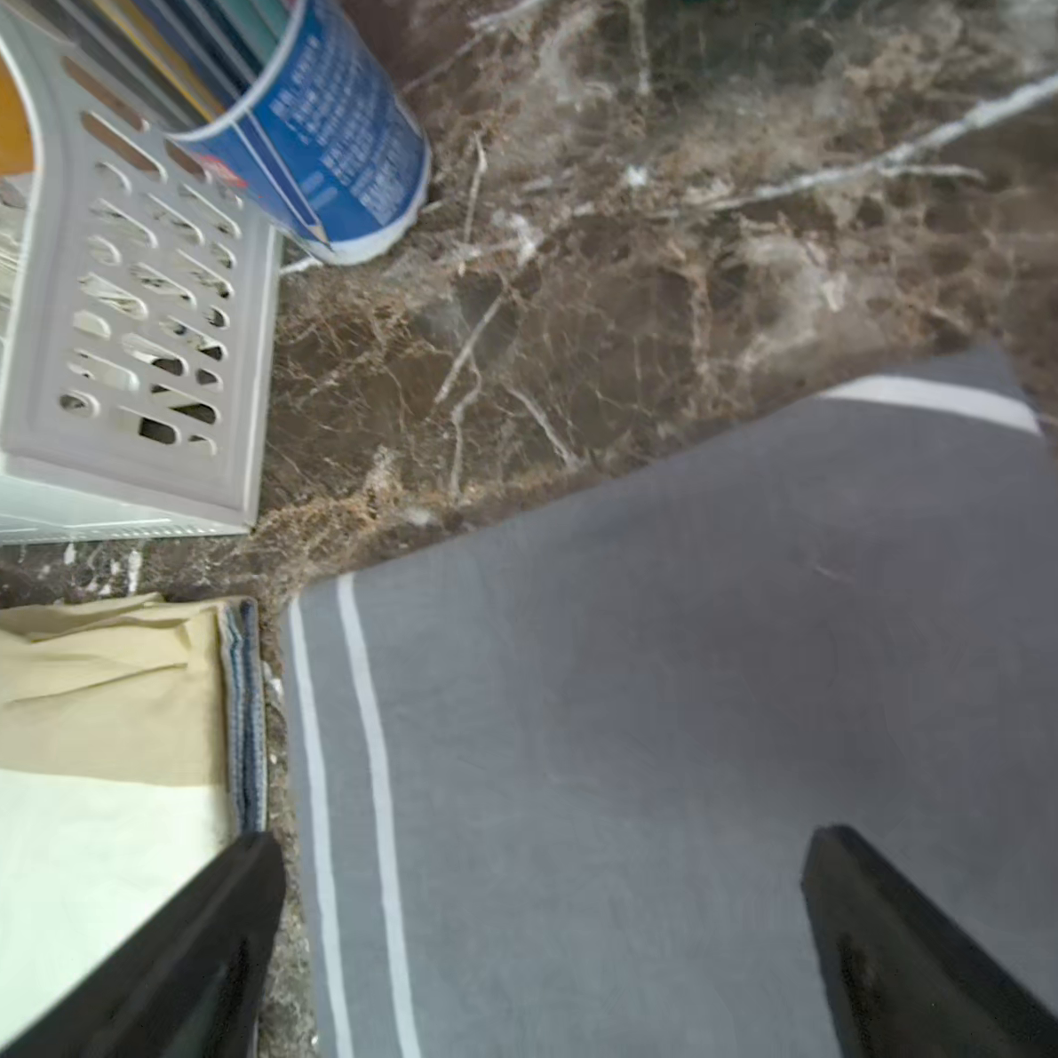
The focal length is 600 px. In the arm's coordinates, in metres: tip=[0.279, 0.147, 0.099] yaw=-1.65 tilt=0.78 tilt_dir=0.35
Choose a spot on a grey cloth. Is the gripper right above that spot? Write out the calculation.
Grey cloth: pixel (818, 626)
Spot straight below the gripper: (653, 785)
Offset right in the image ≈ 0.048 m
Offset up in the image ≈ 0.042 m
Image right, in the arm's axes = (cos(yaw), sin(yaw)) = (cos(-1.65), sin(-1.65)) = (-0.079, -0.997)
Image up, in the arm's axes = (-sin(yaw), cos(yaw)) = (0.997, -0.079)
Move = offset right × image right + offset up × image up = 0.048 × (-0.079, -0.997) + 0.042 × (0.997, -0.079) = (0.038, -0.051) m
New position = tip + move = (0.279, 0.147) + (0.038, -0.051) = (0.317, 0.096) m
Distance to move = √(0.038² + (-0.051)²) = 0.064 m
Lined up (within 0.02 m)? 0.064 ≥ 0.02, so no
